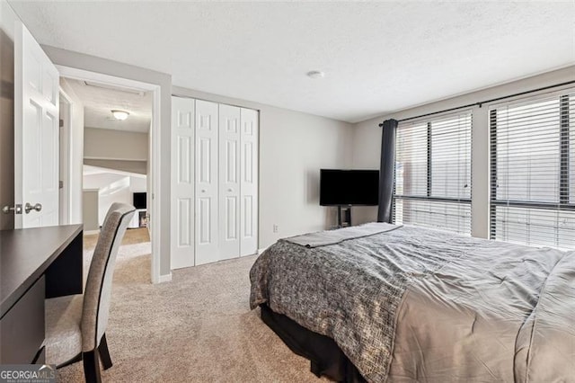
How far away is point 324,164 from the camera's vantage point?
4711 mm

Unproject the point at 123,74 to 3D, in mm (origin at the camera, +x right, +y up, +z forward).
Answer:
(-1694, 1212, 2625)

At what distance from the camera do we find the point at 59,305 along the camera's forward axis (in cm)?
133

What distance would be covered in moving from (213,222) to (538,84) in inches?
164

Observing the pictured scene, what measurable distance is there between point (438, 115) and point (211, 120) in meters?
3.23

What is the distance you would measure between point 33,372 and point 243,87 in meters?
3.11

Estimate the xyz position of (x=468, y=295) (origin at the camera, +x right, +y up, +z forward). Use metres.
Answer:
(0.84, -0.48, 1.17)

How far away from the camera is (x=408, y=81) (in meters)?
2.98

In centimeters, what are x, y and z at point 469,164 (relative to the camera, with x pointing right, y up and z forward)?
(241, 35, 336)

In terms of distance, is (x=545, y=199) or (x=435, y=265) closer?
(x=435, y=265)

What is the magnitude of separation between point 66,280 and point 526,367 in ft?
7.37

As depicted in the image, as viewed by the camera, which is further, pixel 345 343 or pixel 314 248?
pixel 314 248

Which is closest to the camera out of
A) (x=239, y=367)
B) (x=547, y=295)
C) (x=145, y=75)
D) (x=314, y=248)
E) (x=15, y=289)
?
(x=15, y=289)

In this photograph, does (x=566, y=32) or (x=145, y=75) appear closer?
(x=566, y=32)

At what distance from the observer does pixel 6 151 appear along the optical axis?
1.79 metres

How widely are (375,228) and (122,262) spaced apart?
344 cm

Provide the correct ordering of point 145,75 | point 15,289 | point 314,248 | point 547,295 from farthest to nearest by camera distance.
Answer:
point 145,75, point 314,248, point 547,295, point 15,289

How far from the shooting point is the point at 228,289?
8.95ft

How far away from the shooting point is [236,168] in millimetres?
3754

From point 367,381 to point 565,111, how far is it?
3331 mm

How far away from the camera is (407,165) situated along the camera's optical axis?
4121 millimetres

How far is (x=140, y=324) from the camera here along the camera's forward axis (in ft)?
6.72

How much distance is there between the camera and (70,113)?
3348 mm
